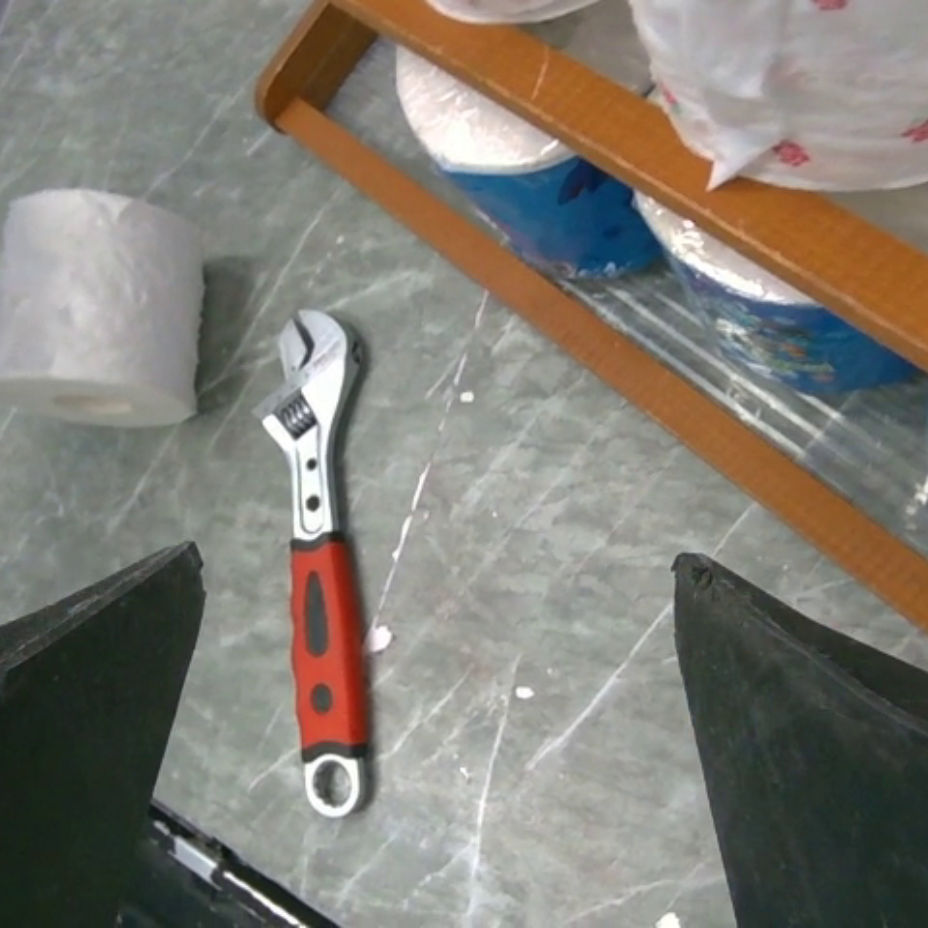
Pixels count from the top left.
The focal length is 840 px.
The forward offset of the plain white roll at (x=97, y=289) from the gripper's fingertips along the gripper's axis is 26 cm.
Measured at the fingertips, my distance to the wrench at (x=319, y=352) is 31 cm.
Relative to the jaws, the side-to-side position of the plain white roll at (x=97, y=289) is 18 cm left.
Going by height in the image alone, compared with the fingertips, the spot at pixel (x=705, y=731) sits lower.
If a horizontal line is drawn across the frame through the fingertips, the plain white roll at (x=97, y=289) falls above it.
